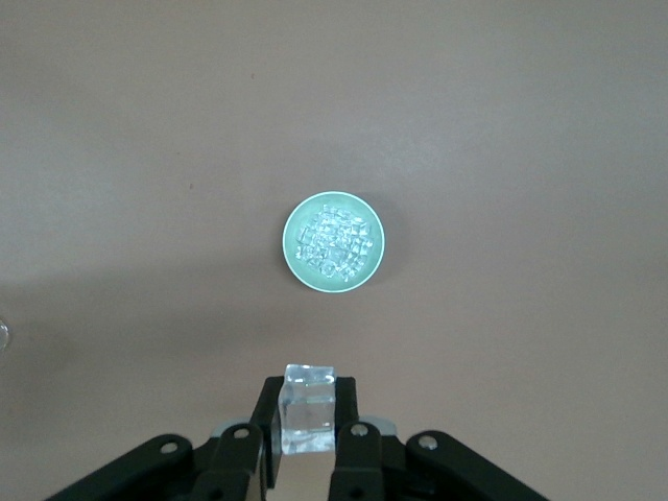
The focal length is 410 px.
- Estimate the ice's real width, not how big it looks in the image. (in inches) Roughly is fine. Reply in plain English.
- The breadth of the ice is about 4 inches.
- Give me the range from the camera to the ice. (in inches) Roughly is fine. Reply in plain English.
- Along the camera's viewing axis, the ice is 22 inches out.
